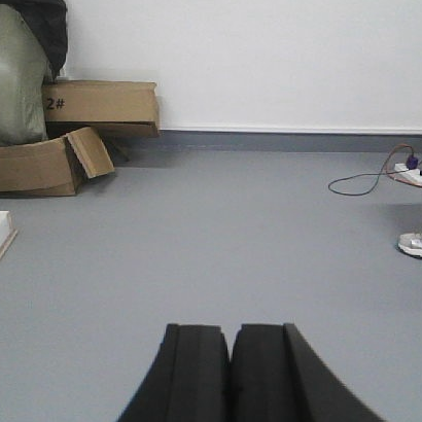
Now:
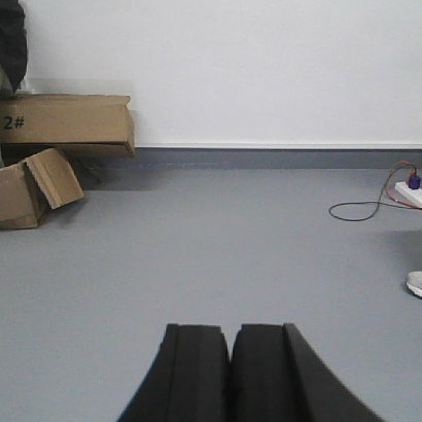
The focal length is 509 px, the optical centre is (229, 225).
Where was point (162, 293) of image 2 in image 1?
[184, 248]
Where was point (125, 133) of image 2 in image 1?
[151, 114]
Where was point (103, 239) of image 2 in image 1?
[132, 205]
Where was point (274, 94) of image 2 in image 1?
[285, 82]
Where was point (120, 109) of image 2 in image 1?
[147, 93]
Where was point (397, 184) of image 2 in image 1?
[397, 165]
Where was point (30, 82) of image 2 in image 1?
[68, 70]
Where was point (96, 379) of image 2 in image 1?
[130, 308]
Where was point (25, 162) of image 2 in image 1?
[66, 136]
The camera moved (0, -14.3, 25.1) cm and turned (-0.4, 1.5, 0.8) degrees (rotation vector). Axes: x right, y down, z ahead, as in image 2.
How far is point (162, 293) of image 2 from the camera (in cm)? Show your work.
In image 1: (184, 248)
Lens distortion: small
With the camera's turn undone = (184, 248) rotated by (0.4, -1.5, -0.8) degrees = (171, 245)
Parallax in y = 245 - 293 = -48 px
Pixels from centre = 245 - 225 = 20 px
Depth = (focal length * move down - pixels from centre * move ahead) / parallax = (509 * (-14.3) - 20 * 25.1) / (-48) = (-7278.7 - 502) / (-48) = -7780.7 / (-48) = 162.1 cm
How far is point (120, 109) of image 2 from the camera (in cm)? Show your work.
In image 1: (147, 93)
Lens distortion: small
With the camera's turn undone = (147, 93) rotated by (0.4, -1.5, -0.8) degrees = (131, 90)
Parallax in y = 90 - 109 = -19 px
Pixels from centre = 90 - 225 = -135 px
Depth = (focal length * move down - pixels from centre * move ahead) / parallax = (509 * (-14.3) - (-135) * 25.1) / (-19) = (-7278.7 - (-3388.5)) / (-19) = -3890.2 / (-19) = 204.7 cm
